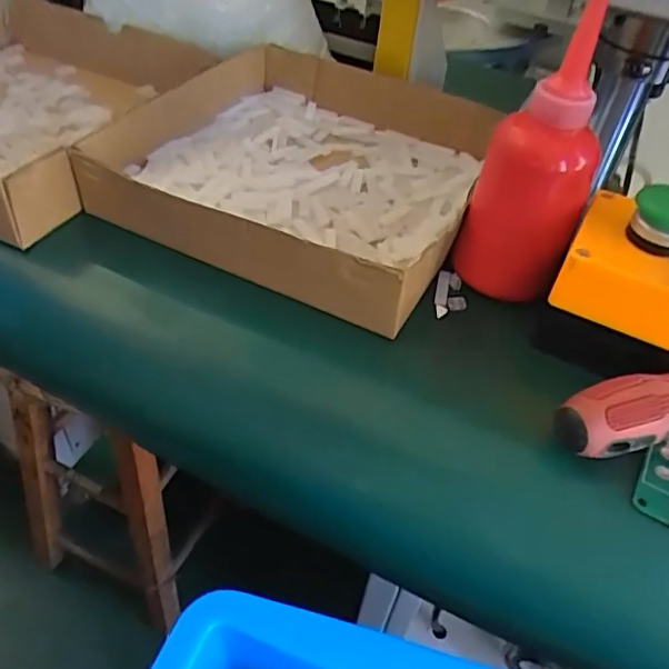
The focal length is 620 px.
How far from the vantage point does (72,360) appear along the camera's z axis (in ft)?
1.225

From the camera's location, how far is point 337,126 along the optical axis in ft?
1.680

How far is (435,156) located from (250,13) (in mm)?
238

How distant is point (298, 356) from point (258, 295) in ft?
0.151

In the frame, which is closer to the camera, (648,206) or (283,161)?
(648,206)

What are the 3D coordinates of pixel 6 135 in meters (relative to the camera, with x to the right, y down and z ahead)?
(-0.235, -0.143, 0.445)

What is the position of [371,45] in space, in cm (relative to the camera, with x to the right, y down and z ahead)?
(3.6, -28.1, 60.4)

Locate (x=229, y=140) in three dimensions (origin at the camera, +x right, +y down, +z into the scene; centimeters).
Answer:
(-7.8, -14.5, 46.4)

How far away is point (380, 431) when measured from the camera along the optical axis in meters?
0.325

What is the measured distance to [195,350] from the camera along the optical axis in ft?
1.141

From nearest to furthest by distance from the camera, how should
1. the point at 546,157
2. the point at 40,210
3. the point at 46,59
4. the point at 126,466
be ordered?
the point at 546,157 → the point at 40,210 → the point at 46,59 → the point at 126,466

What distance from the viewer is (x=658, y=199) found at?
0.993 ft

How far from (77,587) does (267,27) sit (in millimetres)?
1000

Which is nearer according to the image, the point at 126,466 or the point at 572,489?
the point at 572,489

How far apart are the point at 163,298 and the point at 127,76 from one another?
0.282 m

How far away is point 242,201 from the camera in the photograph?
1.350 ft

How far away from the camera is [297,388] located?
33.6cm

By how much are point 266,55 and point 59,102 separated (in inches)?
6.69

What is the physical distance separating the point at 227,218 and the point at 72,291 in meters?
0.112

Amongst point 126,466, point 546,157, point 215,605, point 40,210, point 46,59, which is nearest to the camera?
point 215,605

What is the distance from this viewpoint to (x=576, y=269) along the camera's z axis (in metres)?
0.309

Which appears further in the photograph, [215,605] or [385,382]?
[385,382]

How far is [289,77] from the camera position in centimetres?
52.7
